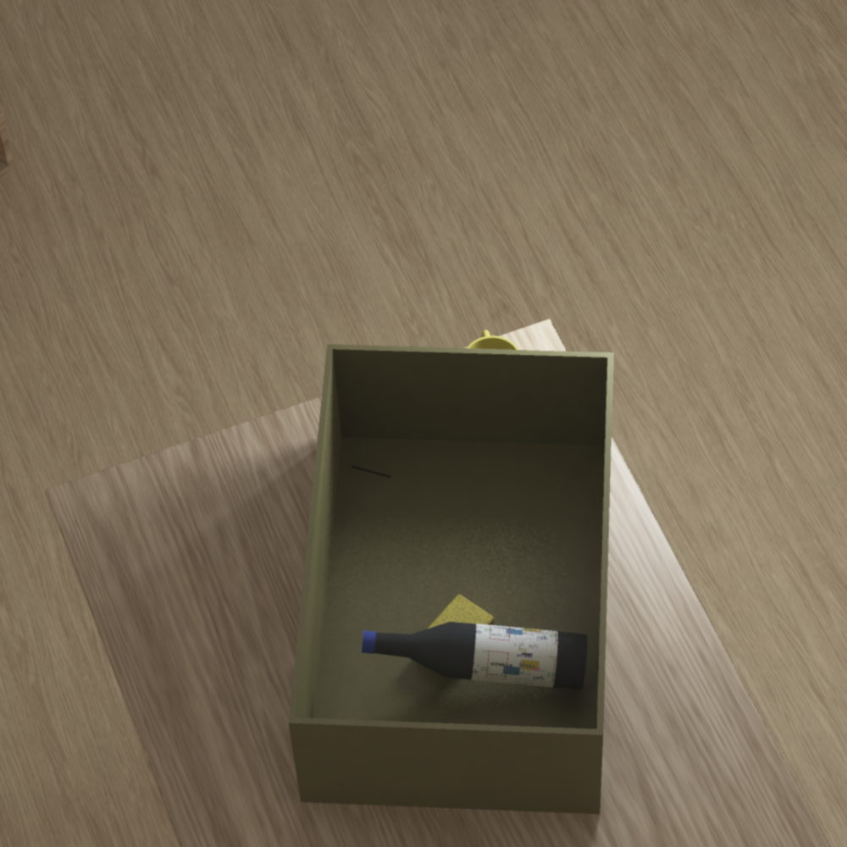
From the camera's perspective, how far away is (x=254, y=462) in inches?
156.95

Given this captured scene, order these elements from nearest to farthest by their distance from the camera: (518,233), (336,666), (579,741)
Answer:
(579,741) → (336,666) → (518,233)

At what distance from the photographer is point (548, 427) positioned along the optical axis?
12.958 feet

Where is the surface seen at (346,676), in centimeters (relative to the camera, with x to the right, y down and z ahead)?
(-10.6, 34.8, 377.4)

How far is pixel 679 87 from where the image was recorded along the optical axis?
5615 millimetres

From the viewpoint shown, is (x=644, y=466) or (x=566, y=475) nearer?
(x=566, y=475)

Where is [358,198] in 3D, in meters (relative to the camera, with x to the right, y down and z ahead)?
(-0.129, -0.449, 5.476)

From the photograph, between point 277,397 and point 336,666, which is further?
point 277,397

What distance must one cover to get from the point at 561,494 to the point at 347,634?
380mm

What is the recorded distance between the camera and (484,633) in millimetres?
3681

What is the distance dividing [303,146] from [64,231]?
515 millimetres

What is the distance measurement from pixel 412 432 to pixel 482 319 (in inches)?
52.54

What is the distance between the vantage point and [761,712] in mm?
4782

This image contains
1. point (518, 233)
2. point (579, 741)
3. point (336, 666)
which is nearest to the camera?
point (579, 741)

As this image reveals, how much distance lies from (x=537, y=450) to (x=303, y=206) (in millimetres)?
1615

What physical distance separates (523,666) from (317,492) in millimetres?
362

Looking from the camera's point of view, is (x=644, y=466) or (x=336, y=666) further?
(x=644, y=466)

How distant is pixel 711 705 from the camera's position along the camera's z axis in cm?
373.2

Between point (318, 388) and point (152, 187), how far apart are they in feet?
2.009

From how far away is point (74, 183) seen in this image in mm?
5524

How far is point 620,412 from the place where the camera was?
5157 mm

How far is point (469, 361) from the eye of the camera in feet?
12.563

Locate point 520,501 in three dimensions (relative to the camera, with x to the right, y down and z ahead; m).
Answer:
(0.139, 0.111, 3.929)
